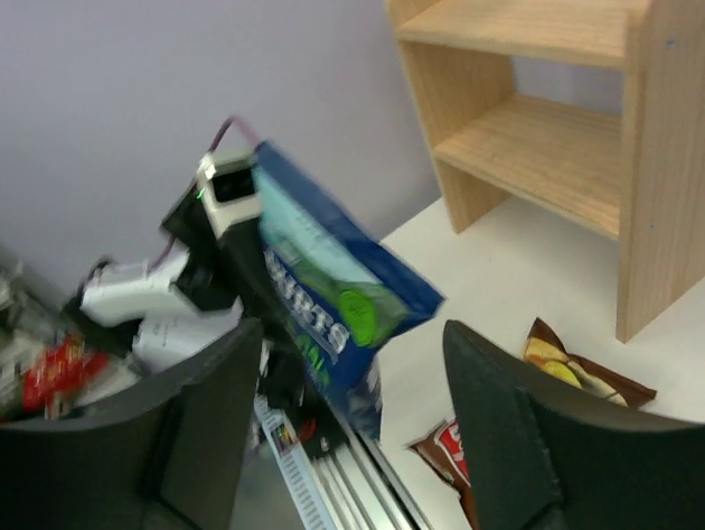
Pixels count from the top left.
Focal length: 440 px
Question: Along the viewing direction, how far away is the spot at (544, 438)?
Answer: Around 6.8 cm

Question: Which is closest to the camera between the spot at (207, 30) and the spot at (536, 513)?
Answer: The spot at (536, 513)

Question: What's farther from the viewpoint: the spot at (607, 309) or the spot at (507, 35)?
Answer: The spot at (607, 309)

Question: Is the spot at (303, 344) out past 10 cm from the camera? (yes/no)
Answer: Yes

Question: What is the distance between the camera and the spot at (541, 490)?
Answer: Around 6.9 cm

Question: How far would I have to move to get from the spot at (207, 30) to the spot at (303, 344) in a straight line?
Answer: Around 62.9 cm

